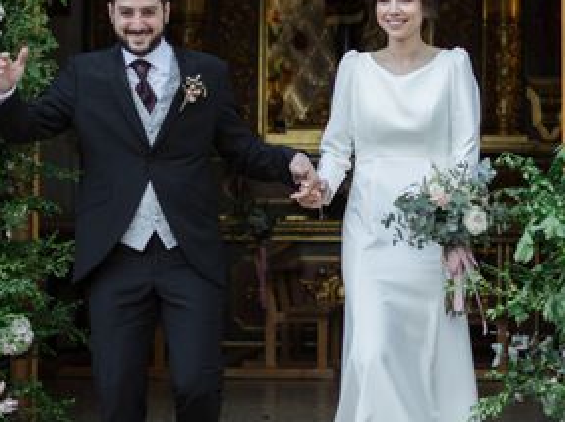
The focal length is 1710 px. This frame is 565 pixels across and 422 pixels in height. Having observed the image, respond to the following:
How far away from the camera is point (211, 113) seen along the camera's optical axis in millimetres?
5481

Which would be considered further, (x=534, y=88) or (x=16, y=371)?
(x=534, y=88)

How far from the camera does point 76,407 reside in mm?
8086

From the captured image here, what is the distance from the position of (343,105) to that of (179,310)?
3.00 ft

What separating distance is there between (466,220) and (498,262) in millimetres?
4928

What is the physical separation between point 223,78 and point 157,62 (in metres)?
0.25

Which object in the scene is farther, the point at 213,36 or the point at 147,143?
the point at 213,36

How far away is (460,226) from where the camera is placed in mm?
5309

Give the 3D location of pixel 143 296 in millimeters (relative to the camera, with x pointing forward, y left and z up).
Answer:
(5362, 433, -265)

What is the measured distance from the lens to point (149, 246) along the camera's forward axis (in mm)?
5354

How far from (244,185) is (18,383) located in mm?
5169

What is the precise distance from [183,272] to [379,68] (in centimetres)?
95

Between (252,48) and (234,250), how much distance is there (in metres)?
1.37

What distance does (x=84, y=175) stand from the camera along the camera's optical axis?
5.45 meters

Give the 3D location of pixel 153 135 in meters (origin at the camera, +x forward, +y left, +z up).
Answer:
(5.37, 0.40, 0.24)

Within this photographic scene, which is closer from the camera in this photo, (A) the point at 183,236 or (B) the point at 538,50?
(A) the point at 183,236

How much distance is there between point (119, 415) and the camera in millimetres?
5316

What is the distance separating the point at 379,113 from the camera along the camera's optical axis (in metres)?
5.58

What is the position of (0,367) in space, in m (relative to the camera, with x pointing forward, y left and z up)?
(5.56, 0.91, -0.50)

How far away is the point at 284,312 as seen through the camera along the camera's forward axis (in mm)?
9733

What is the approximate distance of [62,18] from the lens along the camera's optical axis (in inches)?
420
